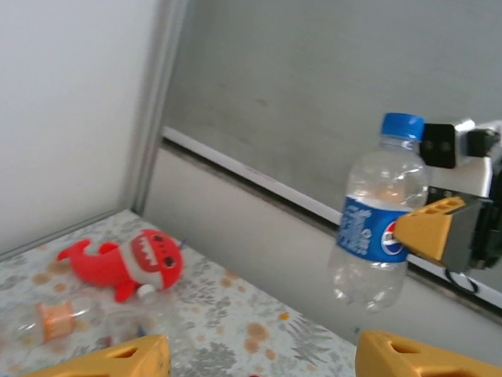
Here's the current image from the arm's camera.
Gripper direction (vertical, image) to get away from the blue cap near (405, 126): down.
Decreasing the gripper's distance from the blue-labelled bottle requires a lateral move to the right.
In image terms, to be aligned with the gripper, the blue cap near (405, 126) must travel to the left.
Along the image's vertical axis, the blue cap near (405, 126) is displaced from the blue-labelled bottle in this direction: up.
